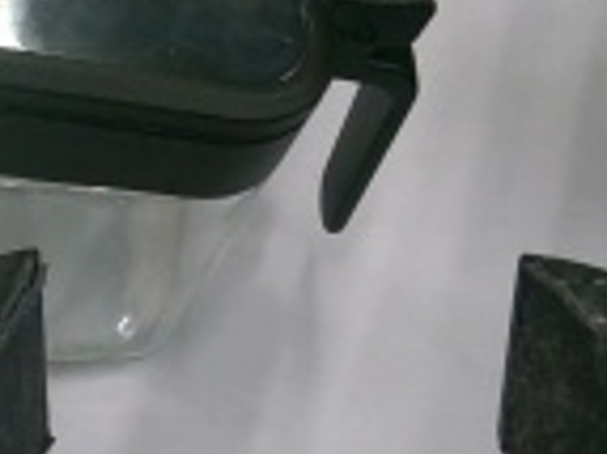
i need the depth for the jar @ (57, 36)
In centimeters, please.
12.0cm
Report the depth value at the point at (176, 40). In centimeters, please.
12.6cm
Find the distance between the point at (193, 176) and the camera. In centimeters, please.
12.9cm
